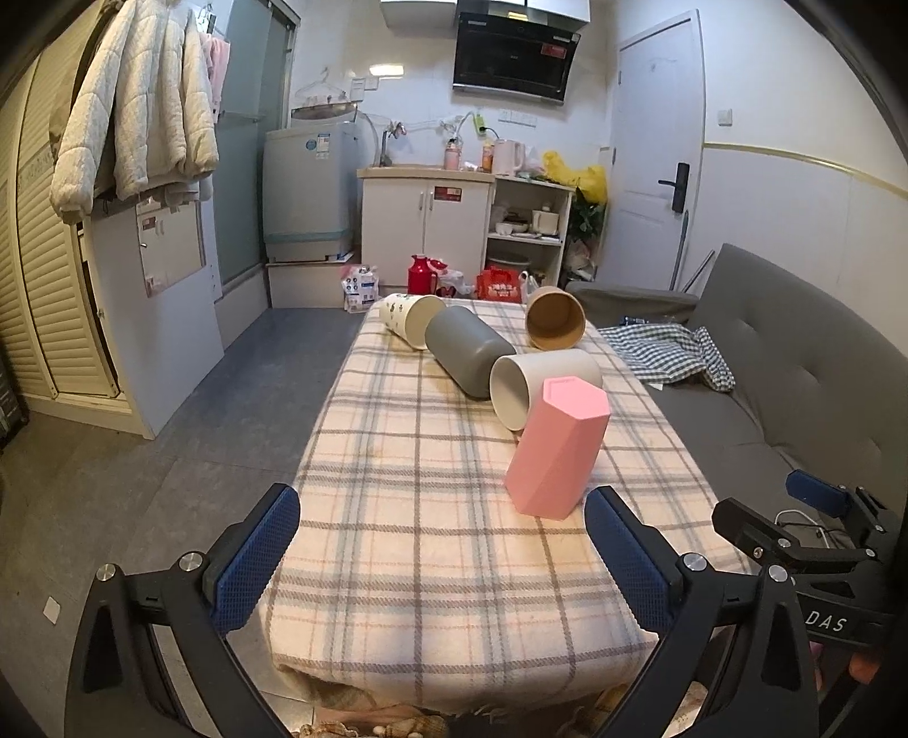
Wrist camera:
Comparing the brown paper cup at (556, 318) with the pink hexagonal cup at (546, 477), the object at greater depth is the brown paper cup.
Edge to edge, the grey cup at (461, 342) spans 6.7cm.
